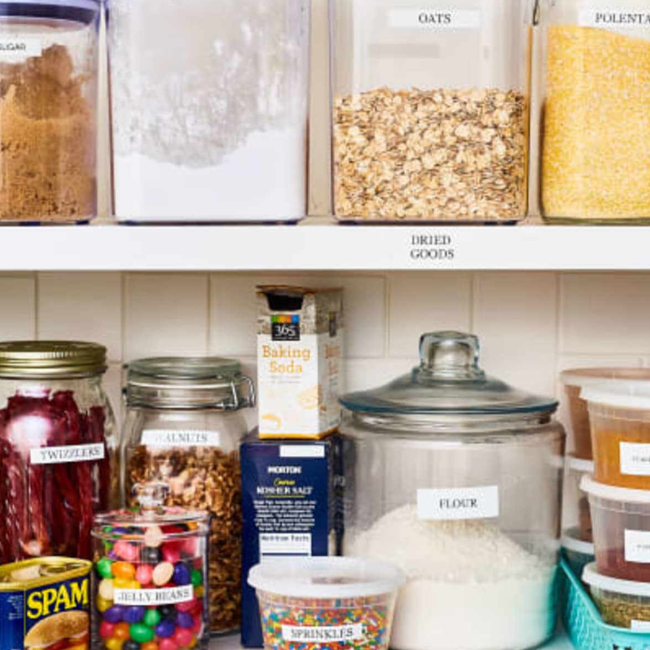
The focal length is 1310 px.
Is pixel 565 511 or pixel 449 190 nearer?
pixel 449 190

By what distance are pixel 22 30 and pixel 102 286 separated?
41cm

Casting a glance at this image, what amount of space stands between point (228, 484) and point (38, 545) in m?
0.20

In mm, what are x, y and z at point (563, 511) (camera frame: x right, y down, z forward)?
(276, 216, 1518)

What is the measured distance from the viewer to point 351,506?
1357mm

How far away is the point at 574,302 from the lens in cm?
153

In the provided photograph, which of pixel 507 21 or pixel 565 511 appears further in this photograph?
pixel 565 511

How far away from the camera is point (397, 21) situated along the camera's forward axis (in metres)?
1.19

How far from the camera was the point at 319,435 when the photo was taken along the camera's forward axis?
4.39 ft

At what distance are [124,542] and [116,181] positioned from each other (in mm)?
339

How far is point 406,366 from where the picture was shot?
5.03ft

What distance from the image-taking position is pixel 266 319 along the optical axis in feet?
4.39

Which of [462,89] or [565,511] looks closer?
[462,89]

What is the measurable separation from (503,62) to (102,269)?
41 cm

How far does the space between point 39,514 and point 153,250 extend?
322mm

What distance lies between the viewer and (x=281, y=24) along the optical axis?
3.92 ft

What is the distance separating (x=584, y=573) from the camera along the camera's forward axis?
1.25 meters

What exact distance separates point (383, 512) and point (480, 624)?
0.49 ft

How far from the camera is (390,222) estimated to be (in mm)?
1186

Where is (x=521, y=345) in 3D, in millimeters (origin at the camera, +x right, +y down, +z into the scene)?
(229, 24, 1531)

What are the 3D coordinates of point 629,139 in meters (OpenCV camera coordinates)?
(0.27, -0.17, 1.18)
